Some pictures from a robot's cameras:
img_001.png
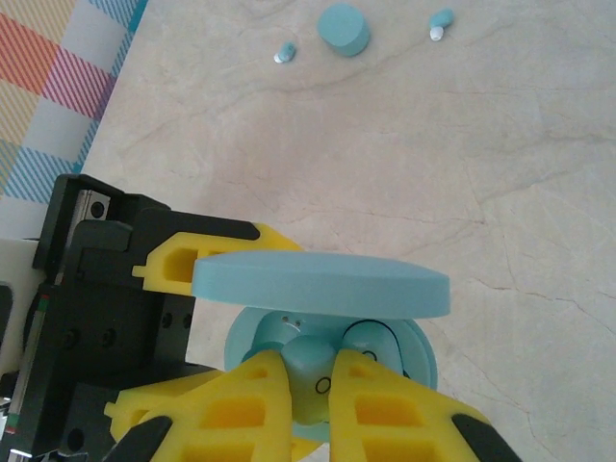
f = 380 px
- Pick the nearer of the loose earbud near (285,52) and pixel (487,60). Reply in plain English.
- It looks like pixel (487,60) is nearer.
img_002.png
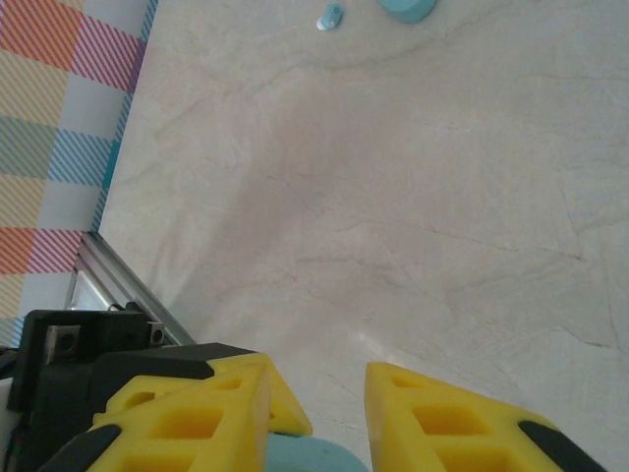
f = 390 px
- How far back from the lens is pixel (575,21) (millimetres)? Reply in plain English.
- Roughly 250 mm from the viewpoint.
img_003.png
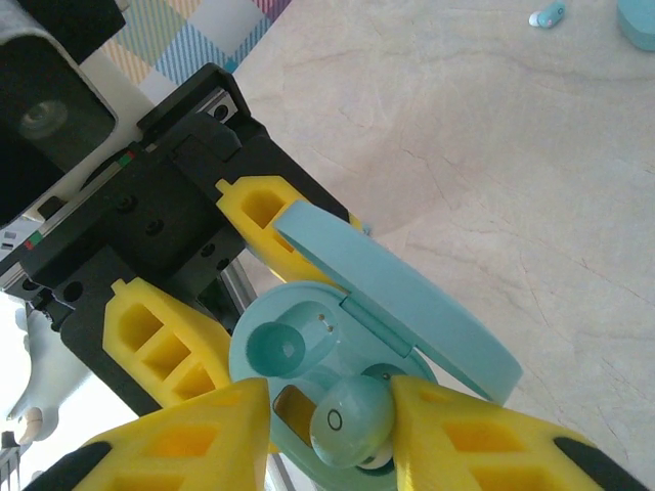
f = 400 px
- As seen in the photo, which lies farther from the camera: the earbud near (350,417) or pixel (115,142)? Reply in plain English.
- pixel (115,142)
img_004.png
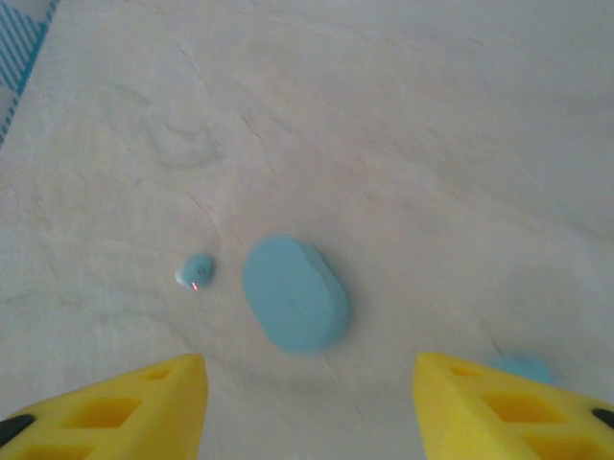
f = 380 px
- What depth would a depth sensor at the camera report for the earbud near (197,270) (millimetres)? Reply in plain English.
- I'd estimate 224 mm.
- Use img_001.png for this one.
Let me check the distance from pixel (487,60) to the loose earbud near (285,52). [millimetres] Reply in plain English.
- Somewhere around 219 mm.
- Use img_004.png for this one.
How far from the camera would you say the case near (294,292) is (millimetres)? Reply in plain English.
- About 174 mm from the camera.
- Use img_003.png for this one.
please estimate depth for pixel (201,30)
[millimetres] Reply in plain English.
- Roughly 606 mm from the viewpoint.
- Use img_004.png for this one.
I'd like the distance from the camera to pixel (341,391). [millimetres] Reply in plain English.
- Around 181 mm.
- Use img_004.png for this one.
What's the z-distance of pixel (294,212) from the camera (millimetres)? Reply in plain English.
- I'd estimate 210 mm.
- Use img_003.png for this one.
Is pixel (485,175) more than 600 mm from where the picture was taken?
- No
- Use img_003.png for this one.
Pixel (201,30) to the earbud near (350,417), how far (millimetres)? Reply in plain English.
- 666 mm or so.
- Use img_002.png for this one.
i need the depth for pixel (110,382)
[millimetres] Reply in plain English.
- Roughly 121 mm.
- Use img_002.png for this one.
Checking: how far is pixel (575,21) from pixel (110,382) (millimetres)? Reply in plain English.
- My estimate is 328 mm.
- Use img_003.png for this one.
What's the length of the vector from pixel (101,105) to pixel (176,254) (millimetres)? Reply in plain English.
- About 69 mm apart.
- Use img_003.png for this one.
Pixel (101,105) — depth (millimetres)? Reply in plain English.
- That's 87 mm.
